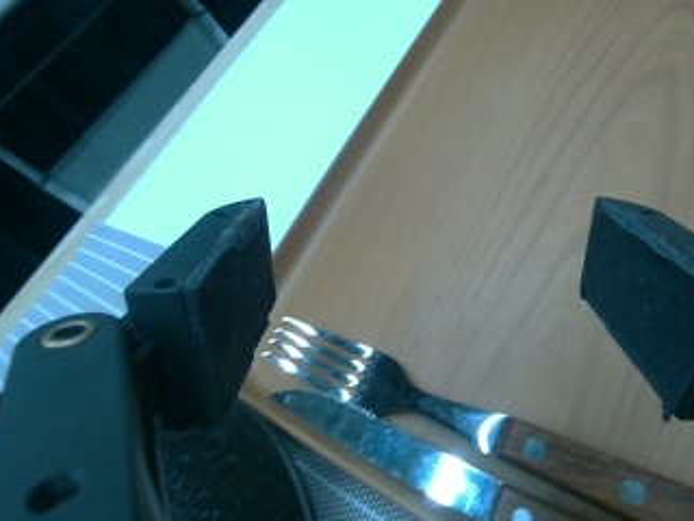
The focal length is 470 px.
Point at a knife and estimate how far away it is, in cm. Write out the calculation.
Location: (467, 491)
Edge pixels: (406, 484), (427, 444)
Size in pixels = √((427 - 406)² + (484 - 444)²) = 45 px
Real size ≈ 1.5 cm
Depth = focal length × real size / size in pixels = 470 × 1.5 / 45 = 15.7 cm
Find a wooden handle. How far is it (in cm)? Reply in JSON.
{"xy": [606, 480], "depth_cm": 12.4}
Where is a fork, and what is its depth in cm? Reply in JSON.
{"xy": [356, 374], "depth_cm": 18.8}
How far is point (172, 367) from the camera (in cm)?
7.6
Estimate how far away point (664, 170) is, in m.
0.179
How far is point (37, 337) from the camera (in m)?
0.069
